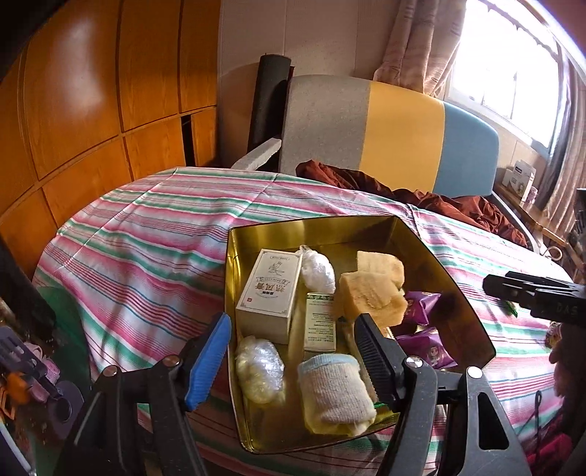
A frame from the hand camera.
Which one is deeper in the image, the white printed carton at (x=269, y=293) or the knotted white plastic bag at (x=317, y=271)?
The knotted white plastic bag.
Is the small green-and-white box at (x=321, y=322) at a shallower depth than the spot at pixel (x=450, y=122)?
Yes.
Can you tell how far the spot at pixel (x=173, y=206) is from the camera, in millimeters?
459 mm.
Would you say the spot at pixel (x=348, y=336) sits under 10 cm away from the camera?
No.
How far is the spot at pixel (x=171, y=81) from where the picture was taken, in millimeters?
687 mm.
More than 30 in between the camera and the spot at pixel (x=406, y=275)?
No.
